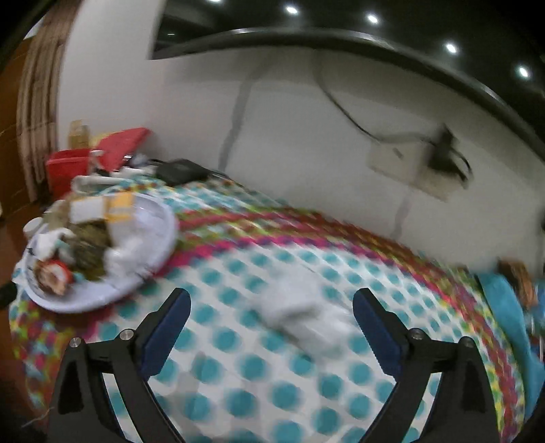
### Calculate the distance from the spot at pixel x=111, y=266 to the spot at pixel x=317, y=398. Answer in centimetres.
23.3 centimetres

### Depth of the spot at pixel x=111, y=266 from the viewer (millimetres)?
172 millimetres

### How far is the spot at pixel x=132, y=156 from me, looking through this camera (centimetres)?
48.0 centimetres

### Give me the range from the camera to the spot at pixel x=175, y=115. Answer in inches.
18.1 inches

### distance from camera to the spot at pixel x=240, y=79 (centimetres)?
35.3 centimetres

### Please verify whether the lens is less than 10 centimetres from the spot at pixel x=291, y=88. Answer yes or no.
no

